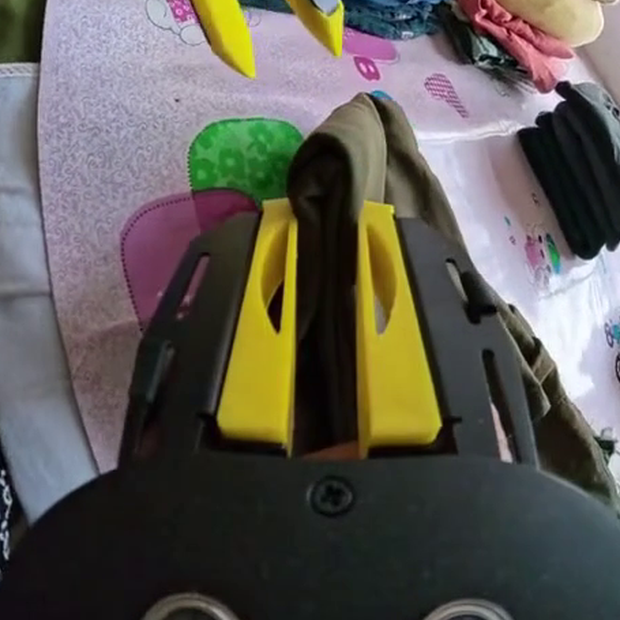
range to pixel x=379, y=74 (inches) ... 20.5
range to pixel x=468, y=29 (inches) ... 24.2
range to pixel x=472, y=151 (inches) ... 23.0
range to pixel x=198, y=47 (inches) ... 14.2
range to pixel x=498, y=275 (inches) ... 21.6
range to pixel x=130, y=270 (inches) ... 11.9
